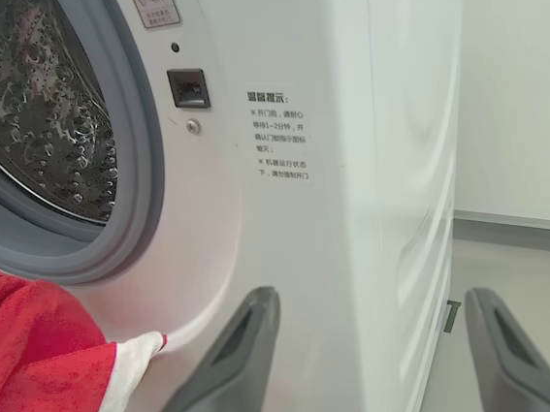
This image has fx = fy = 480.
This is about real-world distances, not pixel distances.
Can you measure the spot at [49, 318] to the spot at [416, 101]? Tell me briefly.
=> 12.0 inches or so.
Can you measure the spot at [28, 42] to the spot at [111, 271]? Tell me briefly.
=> 8.3 inches or so.
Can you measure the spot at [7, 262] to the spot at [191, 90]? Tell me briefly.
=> 10.4 inches or so.
